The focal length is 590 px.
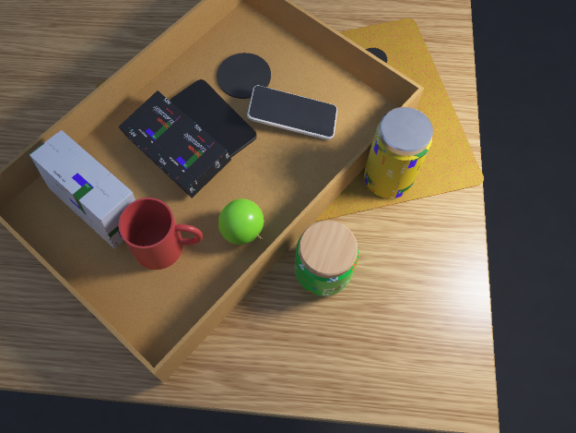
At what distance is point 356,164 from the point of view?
917mm

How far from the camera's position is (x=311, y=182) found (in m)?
0.961

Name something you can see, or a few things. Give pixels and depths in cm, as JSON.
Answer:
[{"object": "jar", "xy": [397, 151], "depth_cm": 82.6}, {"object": "phone", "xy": [215, 116], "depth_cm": 100.0}, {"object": "mug", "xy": [150, 229], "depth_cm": 91.8}]

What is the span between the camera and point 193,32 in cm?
105.1

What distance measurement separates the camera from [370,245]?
925 millimetres

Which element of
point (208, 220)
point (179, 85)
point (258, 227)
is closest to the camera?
point (258, 227)

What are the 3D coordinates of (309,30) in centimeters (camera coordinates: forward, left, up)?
(103.9, -3.7, 32.8)

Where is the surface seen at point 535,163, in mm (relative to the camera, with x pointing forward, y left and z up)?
(1718, -705, 150)

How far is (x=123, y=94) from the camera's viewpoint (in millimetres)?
1000

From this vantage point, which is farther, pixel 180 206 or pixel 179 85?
pixel 179 85

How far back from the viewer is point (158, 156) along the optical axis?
0.930 m

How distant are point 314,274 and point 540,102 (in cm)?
128.9

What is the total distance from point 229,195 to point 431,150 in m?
0.343

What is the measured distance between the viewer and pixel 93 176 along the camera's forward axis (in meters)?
0.845

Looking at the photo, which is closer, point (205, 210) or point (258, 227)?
point (258, 227)

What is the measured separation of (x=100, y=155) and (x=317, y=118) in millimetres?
370

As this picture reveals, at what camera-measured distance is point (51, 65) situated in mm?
1057

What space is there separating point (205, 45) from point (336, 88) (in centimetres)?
25.4
